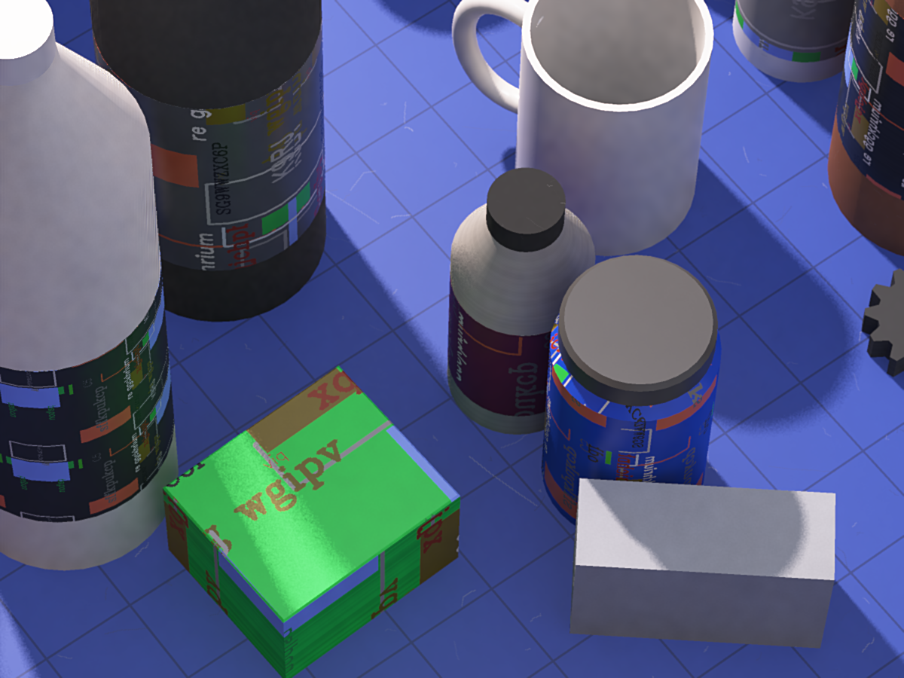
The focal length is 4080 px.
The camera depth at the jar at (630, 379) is 1.5 meters.
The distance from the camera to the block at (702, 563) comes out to 1.6 meters.
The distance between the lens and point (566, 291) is 1.6 meters.
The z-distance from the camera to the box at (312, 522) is 1.6 meters.
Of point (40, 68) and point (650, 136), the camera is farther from point (650, 136).
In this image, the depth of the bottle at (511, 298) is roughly 1.6 meters.
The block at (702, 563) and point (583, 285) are 0.1 meters apart.
